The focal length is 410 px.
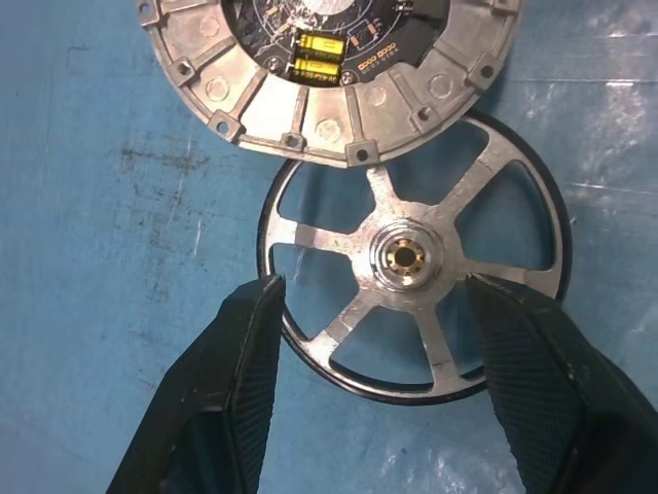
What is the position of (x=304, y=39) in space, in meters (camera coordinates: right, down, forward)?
(-0.006, -0.053, 0.099)

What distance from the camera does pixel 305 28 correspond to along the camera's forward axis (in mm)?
100

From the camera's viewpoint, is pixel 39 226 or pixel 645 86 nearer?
pixel 645 86

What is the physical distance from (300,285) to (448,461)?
80 millimetres

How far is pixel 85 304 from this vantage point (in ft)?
0.728

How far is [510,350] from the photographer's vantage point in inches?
3.16

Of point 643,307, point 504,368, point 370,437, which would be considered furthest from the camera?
point 370,437

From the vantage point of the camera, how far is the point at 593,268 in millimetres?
111

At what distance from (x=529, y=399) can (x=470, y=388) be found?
4.4cm

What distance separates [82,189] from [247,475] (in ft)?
0.659

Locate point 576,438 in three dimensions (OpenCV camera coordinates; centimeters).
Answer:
(3.8, 2.9, 6.1)

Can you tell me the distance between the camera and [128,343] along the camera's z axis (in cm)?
20.8

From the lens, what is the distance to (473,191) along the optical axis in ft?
0.357

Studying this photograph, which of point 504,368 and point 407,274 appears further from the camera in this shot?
point 407,274

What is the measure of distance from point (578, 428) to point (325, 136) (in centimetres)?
7.7

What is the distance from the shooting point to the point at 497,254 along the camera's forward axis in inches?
4.73

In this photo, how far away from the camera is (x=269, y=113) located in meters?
0.098

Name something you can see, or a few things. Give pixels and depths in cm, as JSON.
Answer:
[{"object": "rotor", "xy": [412, 257], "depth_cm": 11.0}, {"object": "lid", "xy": [329, 73], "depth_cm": 9.9}]
